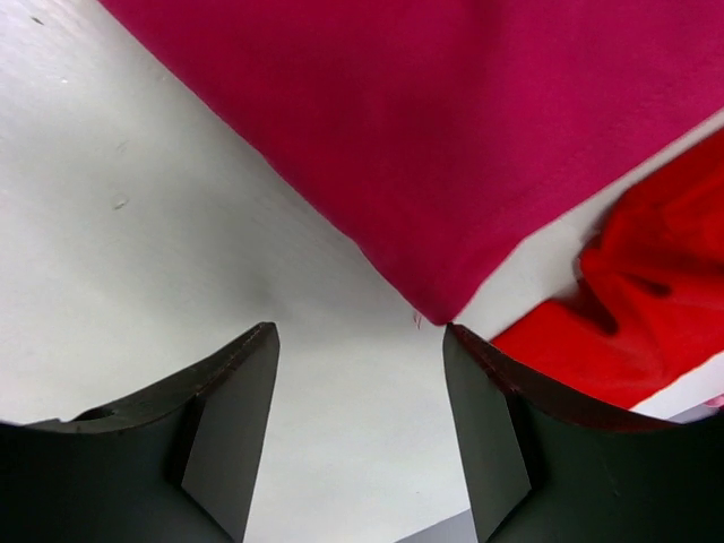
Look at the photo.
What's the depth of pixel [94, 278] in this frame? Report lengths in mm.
126mm
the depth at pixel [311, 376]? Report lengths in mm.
188mm
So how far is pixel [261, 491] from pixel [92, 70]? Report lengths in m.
0.246m
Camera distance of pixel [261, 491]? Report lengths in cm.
26.4cm
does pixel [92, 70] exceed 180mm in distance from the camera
No
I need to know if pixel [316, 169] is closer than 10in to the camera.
Yes
